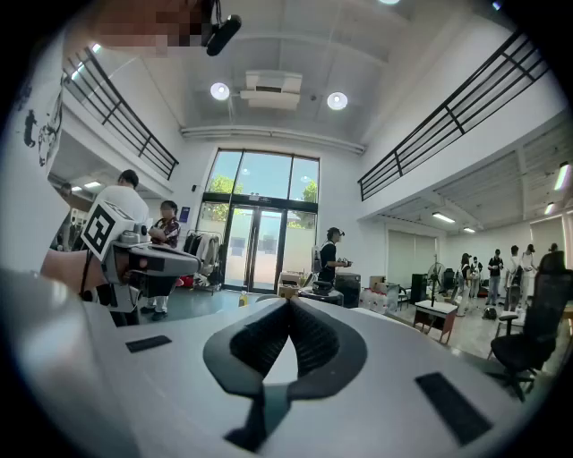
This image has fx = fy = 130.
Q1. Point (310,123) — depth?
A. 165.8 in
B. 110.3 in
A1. A. 165.8 in

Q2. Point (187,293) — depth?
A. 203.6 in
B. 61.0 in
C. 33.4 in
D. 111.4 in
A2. D. 111.4 in

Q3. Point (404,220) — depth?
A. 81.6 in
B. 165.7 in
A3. B. 165.7 in

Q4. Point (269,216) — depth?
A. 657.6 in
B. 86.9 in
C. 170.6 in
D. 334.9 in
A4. C. 170.6 in

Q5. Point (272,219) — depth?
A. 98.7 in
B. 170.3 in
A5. B. 170.3 in

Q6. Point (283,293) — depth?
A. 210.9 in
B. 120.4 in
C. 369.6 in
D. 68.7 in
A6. B. 120.4 in

